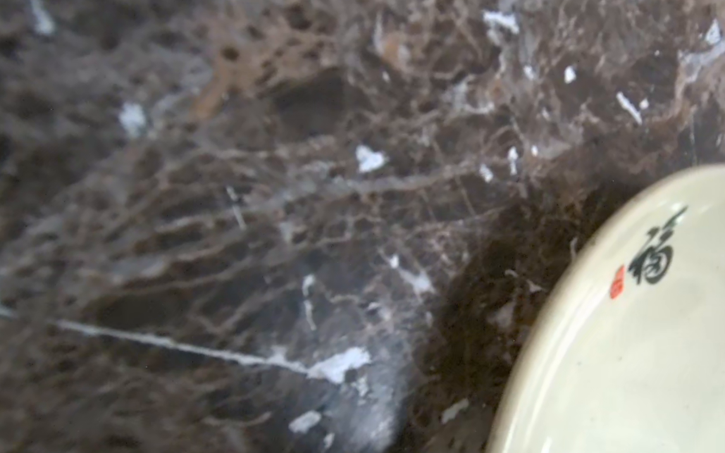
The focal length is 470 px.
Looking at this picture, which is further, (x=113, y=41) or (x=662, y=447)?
(x=662, y=447)

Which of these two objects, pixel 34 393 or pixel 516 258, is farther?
pixel 516 258

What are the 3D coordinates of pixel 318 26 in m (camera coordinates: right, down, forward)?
(-0.006, -0.030, 0.086)

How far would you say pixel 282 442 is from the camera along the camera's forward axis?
8.1 centimetres

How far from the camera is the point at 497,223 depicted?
0.316 feet

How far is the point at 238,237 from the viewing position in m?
0.081

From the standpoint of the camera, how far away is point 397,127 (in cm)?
9.0

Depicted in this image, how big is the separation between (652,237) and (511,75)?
46mm

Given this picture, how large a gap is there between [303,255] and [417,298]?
0.073 ft

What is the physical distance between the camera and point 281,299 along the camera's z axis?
3.25 inches

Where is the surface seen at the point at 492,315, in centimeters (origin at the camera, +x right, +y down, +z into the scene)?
(2.7, 1.7, 9.6)

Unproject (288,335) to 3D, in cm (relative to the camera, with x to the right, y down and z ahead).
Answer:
(-1.1, 1.7, 8.2)

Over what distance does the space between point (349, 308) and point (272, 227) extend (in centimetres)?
1.8

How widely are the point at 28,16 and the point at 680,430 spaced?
0.150m

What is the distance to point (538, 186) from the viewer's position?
0.329 ft

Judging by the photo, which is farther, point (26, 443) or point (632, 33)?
point (632, 33)

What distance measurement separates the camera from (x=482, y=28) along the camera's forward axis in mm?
96

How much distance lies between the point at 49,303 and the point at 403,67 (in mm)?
62

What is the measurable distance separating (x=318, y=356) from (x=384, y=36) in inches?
2.09

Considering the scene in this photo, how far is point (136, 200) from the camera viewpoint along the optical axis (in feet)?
0.253

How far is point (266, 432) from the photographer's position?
8.1cm
